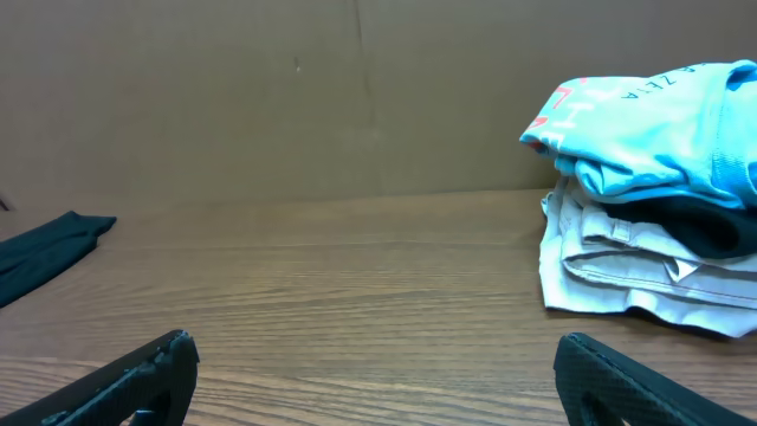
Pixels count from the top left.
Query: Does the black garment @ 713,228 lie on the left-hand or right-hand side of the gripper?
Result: right
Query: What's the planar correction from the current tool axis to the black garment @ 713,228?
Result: right: 25 cm and down: 6 cm
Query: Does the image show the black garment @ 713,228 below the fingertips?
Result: no
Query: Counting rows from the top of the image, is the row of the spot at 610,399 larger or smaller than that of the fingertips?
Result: larger
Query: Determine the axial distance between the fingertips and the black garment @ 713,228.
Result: roughly 18 cm
